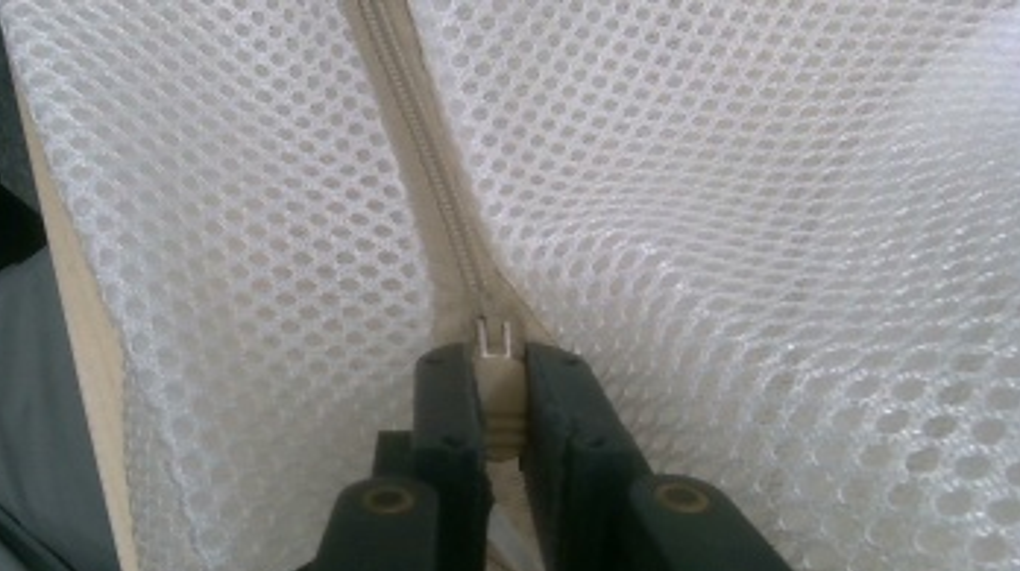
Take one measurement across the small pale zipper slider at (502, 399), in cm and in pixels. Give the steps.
Real span ≈ 2.1 cm
Endpoints: (494, 325), (509, 459)
Span in the image = √((509 - 494)² + (459 - 325)²) = 135 px
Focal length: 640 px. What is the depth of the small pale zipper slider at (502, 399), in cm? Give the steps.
Distance from the camera = focal length × real span / span in the image = 640 × 2.1 / 135 = 10.0 cm
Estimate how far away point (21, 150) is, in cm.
86.7
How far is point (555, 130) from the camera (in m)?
0.12
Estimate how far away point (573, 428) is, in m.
0.08
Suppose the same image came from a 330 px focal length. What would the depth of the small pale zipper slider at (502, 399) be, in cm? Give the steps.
Distance from the camera = focal length × real span / span in the image = 330 × 2.1 / 135 = 5.1 cm
